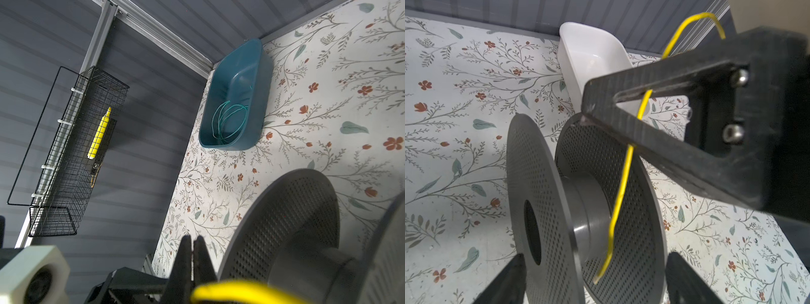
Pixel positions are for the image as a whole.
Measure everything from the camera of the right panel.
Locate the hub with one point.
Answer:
[588, 218]

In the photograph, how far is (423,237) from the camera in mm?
217

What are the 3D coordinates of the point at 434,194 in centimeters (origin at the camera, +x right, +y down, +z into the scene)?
(-21.5, 4.9, 23.9)

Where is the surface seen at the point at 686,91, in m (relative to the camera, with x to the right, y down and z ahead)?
(0.042, -0.030, 0.110)

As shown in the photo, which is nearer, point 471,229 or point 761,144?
point 761,144

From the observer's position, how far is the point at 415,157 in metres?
0.246

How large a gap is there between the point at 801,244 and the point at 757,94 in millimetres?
734

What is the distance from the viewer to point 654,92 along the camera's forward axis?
0.102 metres

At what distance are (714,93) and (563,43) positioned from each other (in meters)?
0.366

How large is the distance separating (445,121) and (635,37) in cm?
57.5

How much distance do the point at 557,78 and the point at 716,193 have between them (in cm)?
40.9

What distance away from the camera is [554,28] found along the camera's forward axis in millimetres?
509

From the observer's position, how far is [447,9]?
0.384 m

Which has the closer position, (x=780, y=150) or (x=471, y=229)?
(x=780, y=150)

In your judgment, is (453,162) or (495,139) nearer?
(453,162)

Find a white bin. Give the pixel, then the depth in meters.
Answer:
(588, 52), 0.502 meters

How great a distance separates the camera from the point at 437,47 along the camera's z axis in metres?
0.327

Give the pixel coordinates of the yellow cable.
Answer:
[621, 192]

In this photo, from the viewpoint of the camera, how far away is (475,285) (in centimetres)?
22.2

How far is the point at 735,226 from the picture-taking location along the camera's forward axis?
0.482m
